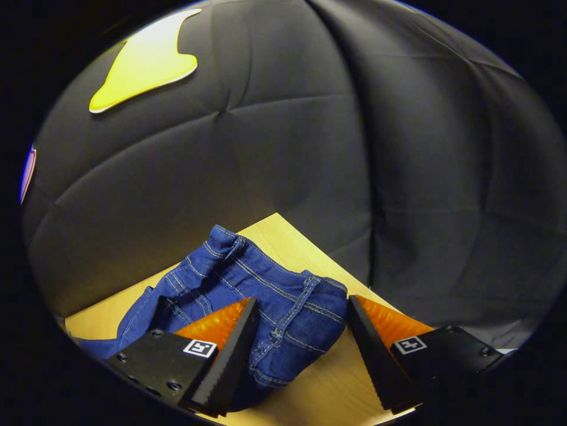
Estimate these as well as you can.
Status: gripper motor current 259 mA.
Depth of the point at (x=378, y=248) from the viewer in cm? Just the number.
50.1
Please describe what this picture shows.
The picture shows a two-fingered gripper with black and orange jaws positioned over a blue denim garment on a light wooden surface, with dark fabric hanging behind it.
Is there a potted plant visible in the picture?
No, there is none.
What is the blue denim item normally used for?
Wearing as clothing.
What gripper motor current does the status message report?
259 mA.
Give the depth of the point at (x=311, y=328) relative to the camera. [cm] Just the number.
11.2
How far is the point at (x=224, y=263) from where the picture was taken in cm? Just the number.
17.1
depth from camera for the waist at pixel (x=273, y=289)
[cm] Just the number.
15.0
